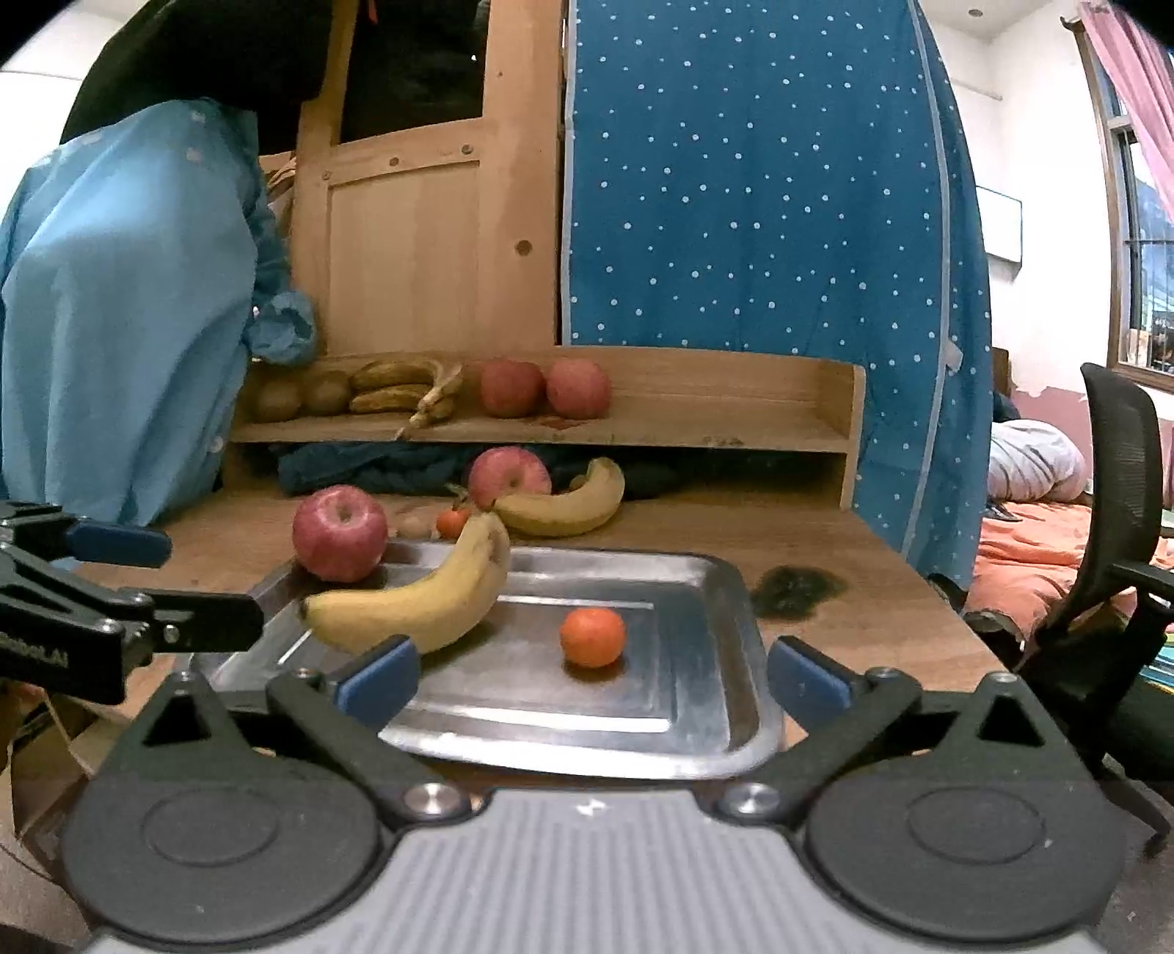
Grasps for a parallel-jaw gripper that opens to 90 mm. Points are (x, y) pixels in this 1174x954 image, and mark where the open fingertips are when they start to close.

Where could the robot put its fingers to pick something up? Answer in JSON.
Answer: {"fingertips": [[519, 660], [650, 629]]}

